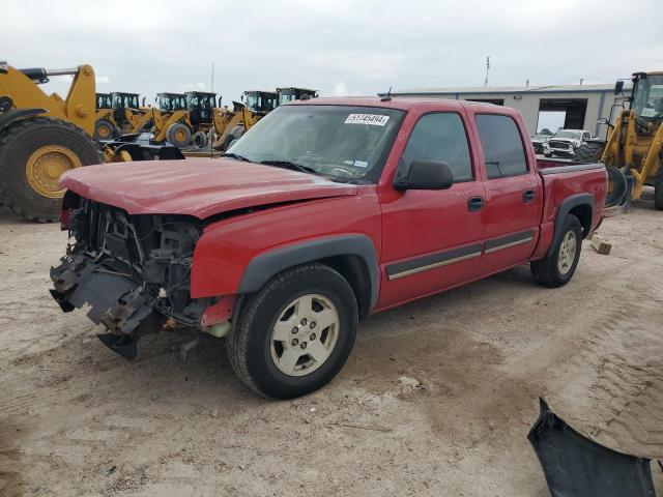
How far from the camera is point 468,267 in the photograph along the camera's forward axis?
14.4 feet

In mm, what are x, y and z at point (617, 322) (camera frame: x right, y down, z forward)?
(2641, 683, 4918)

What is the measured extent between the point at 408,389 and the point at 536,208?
241cm

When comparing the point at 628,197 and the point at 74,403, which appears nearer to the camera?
the point at 74,403

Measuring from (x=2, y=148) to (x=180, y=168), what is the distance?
559 centimetres

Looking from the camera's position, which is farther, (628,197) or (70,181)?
(628,197)

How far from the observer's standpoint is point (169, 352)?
386cm

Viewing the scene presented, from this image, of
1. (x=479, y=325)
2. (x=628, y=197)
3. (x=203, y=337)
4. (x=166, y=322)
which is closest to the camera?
(x=166, y=322)

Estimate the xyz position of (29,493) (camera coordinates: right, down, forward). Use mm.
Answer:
(-1392, 1129, 2459)

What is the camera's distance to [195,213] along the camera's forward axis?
266 cm

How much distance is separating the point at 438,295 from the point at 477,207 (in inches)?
55.5

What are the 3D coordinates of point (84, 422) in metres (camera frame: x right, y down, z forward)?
(-1.39, 0.99, 3.01)

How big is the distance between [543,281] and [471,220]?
6.77 feet

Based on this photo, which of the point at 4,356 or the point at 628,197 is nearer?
the point at 4,356

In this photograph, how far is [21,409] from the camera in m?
3.11

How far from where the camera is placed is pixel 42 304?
4668 millimetres

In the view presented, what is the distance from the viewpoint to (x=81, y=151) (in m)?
8.41

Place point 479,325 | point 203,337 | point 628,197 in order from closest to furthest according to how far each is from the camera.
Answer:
point 203,337 < point 479,325 < point 628,197

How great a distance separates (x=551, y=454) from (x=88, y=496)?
2.26m

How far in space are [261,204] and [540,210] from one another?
3.19m

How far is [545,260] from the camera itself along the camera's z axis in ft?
18.4

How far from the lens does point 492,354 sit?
13.6 feet

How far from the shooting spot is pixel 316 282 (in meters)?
3.17
